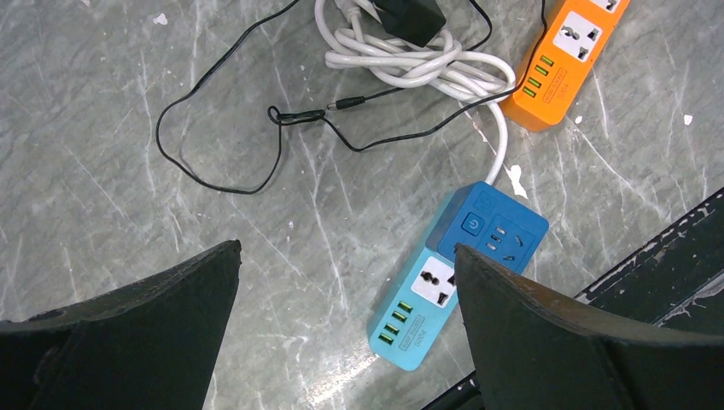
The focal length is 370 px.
- Bucketing x into two bins where bin 0 is the right half, which does the blue power strip fall in, column 1 or column 0?
= column 0
- Would the centre of the photo get closer to the blue power strip if the blue power strip were nudged slightly leftward?
= yes
- Suppose the photo is turned upside down. Does the blue power strip end up nearer the top than the black adapter?
= yes
- Would pushing the black adapter toward the gripper mean moving it rightward in the camera's view?
= no
